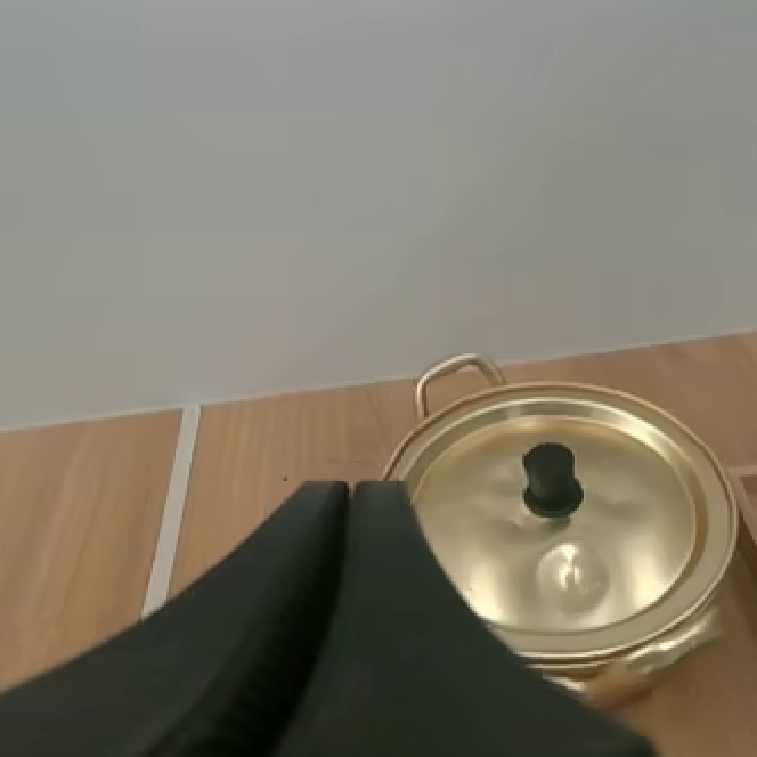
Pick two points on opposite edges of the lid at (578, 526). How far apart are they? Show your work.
True size ~ 16.4 cm
Edge pixels: (394, 458), (720, 578)
Apparent size = sqrt((720 - 394)**2 + (578 - 458)**2) = 347 px
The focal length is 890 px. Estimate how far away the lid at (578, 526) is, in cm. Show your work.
Depth = focal length * true size / apparent size = 890 * 16.4 / 347 = 42.1 cm
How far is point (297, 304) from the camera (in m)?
0.578
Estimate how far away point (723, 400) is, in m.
0.570
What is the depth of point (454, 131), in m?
0.521
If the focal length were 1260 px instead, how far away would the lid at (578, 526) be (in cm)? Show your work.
Depth = focal length * true size / apparent size = 1260 * 16.4 / 347 = 59.6 cm
